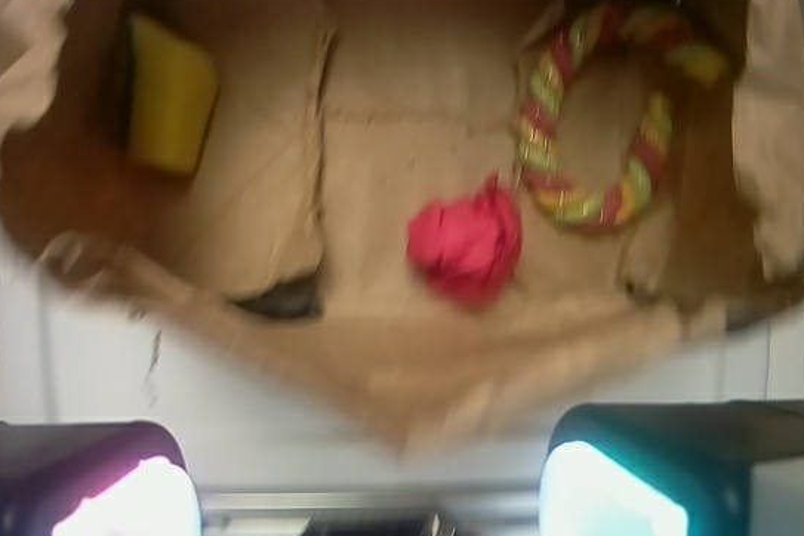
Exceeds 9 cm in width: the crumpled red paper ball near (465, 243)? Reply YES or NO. NO
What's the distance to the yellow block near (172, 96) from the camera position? Roughly 22.2 cm from the viewpoint.
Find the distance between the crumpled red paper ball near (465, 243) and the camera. The camera is 21.4 cm from the crumpled red paper ball near (465, 243).
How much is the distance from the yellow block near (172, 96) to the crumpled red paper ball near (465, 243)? approx 15.0 cm
